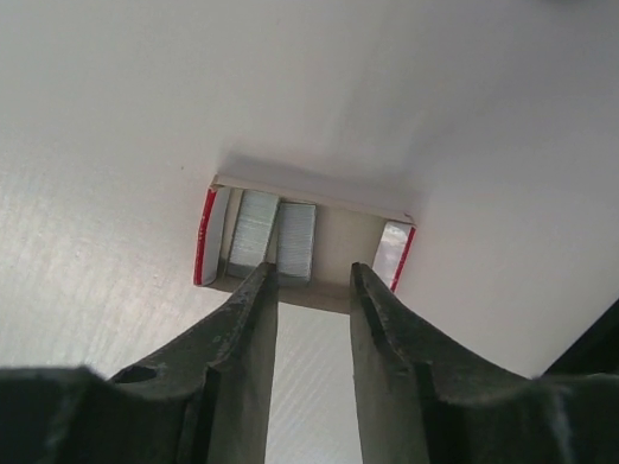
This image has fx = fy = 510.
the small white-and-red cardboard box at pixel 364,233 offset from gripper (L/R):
1.8 centimetres right
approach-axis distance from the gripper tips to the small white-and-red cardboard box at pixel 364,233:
2.5 centimetres
